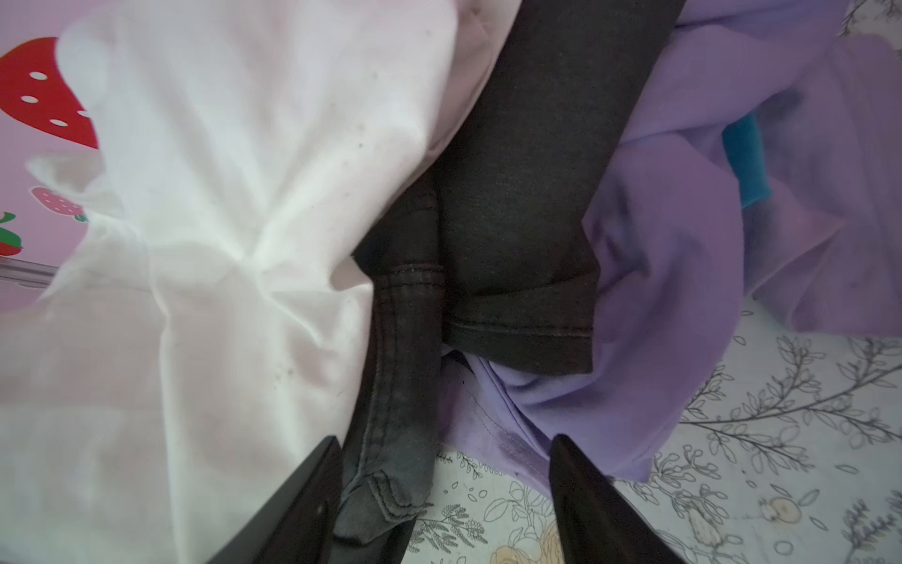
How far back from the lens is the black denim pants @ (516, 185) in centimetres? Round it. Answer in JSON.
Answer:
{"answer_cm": 14}
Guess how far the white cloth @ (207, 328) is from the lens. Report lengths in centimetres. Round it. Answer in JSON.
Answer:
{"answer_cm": 11}
